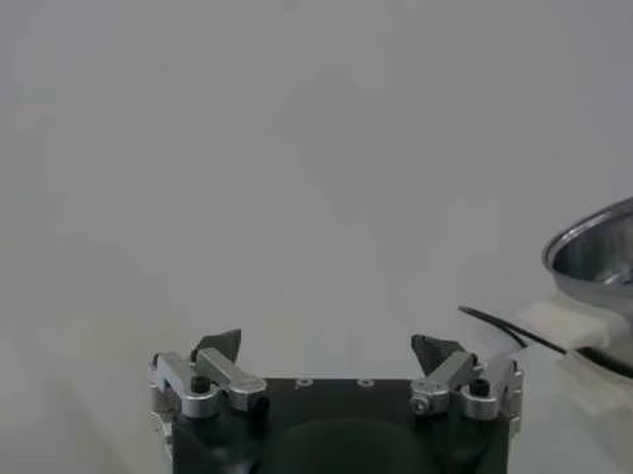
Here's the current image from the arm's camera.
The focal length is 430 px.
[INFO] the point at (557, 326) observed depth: 33.5 centimetres
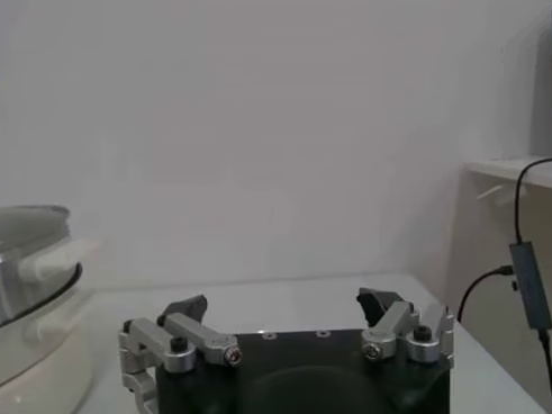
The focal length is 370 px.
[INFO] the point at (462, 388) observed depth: 42.5 centimetres
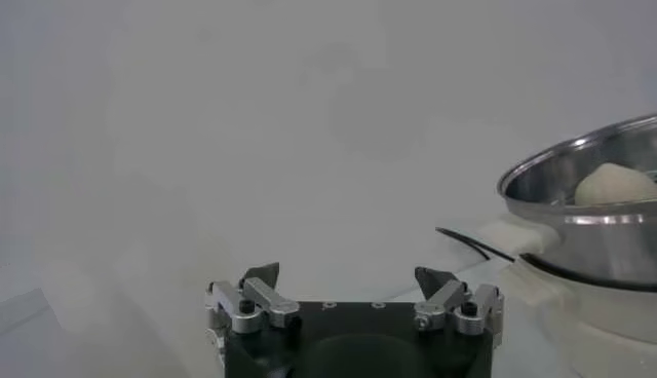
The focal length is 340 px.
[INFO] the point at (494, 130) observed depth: 64.9 centimetres
